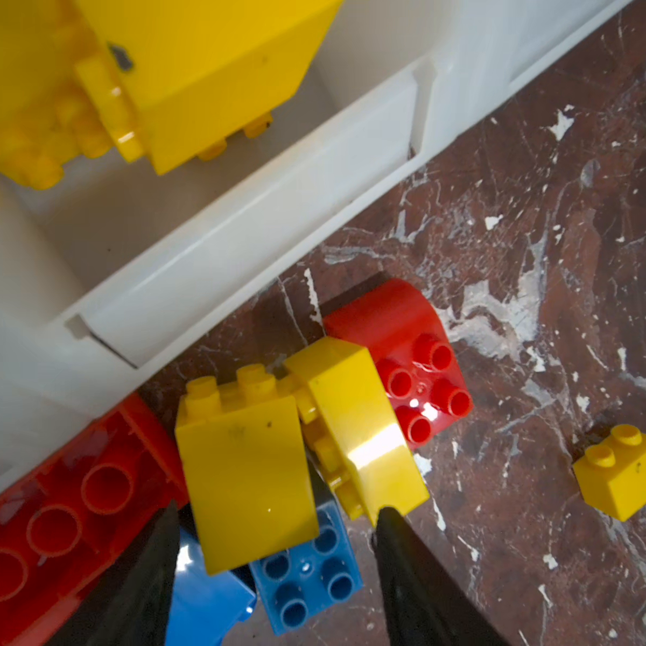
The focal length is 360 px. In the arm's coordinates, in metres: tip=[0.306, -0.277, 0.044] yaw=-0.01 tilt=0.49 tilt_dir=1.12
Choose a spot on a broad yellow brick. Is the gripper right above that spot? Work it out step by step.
Broad yellow brick: at (243, 475)
Spot straight below the gripper: (270, 521)
Offset right in the image ≈ -0.007 m
Offset up in the image ≈ 0.013 m
Image right, in the arm's axes = (cos(yaw), sin(yaw)) = (cos(-0.01), sin(-0.01)) = (1.000, -0.010)
Image up, in the arm's axes = (-sin(yaw), cos(yaw)) = (0.010, 1.000)
Move = offset right · image right + offset up · image up = -0.007 · (1.000, -0.010) + 0.013 · (0.010, 1.000) = (-0.007, 0.013) m
Goal = tip + move = (0.306, -0.277) + (-0.007, 0.013) = (0.299, -0.264) m
Length of the move = √((-0.007)² + 0.013²) = 0.015 m
Lined up (within 0.02 m)? 0.015 < 0.02, so yes
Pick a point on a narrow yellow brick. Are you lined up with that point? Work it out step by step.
Narrow yellow brick: at (360, 436)
Spot straight below the gripper: (270, 521)
Offset right in the image ≈ 0.026 m
Offset up in the image ≈ 0.020 m
Image right, in the arm's axes = (cos(yaw), sin(yaw)) = (cos(-0.01), sin(-0.01)) = (1.000, -0.010)
Image up, in the arm's axes = (-sin(yaw), cos(yaw)) = (0.010, 1.000)
Move = offset right · image right + offset up · image up = 0.026 · (1.000, -0.010) + 0.020 · (0.010, 1.000) = (0.026, 0.020) m
Goal = tip + move = (0.306, -0.277) + (0.026, 0.020) = (0.332, -0.257) m
Length of the move = √(0.026² + 0.020²) = 0.033 m
Lined up (within 0.02 m)? 0.033 ≥ 0.02, so no
